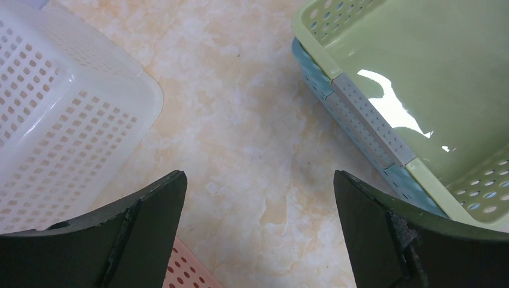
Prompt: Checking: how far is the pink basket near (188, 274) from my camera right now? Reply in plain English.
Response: The range from the camera to the pink basket is 27.2 centimeters.

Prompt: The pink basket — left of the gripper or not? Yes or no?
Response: yes

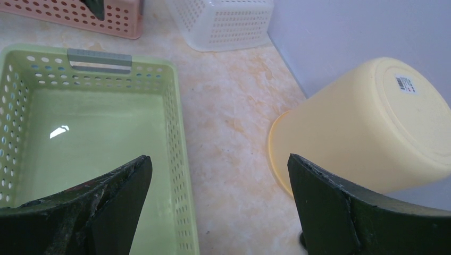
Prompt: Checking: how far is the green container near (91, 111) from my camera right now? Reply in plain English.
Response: The range from the camera to the green container is 39.3 centimeters.

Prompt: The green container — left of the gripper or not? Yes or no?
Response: yes

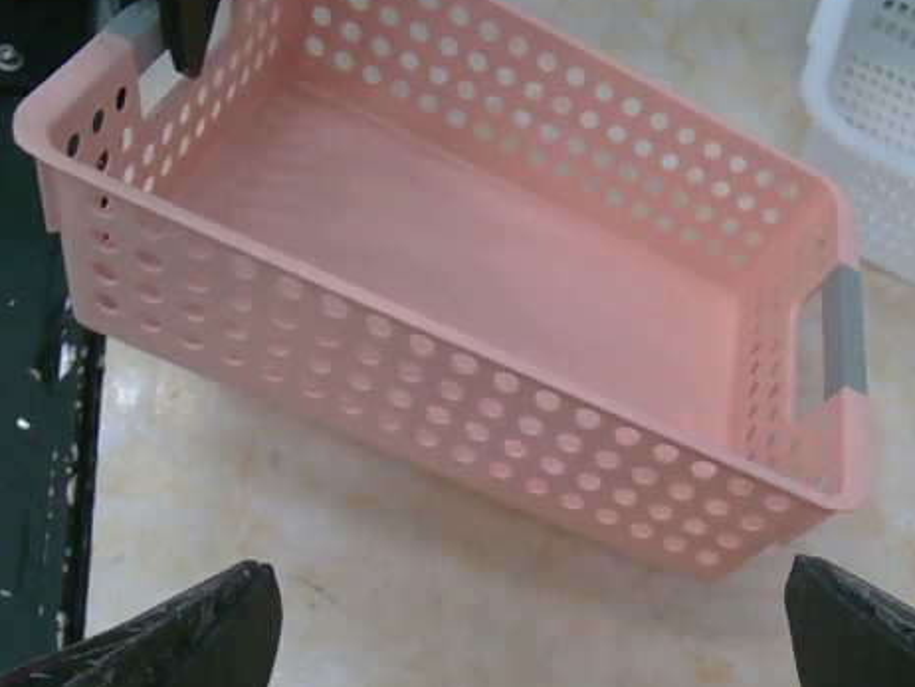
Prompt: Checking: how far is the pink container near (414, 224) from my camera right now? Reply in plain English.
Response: The range from the camera to the pink container is 39.4 centimeters.

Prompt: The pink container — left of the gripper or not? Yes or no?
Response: yes

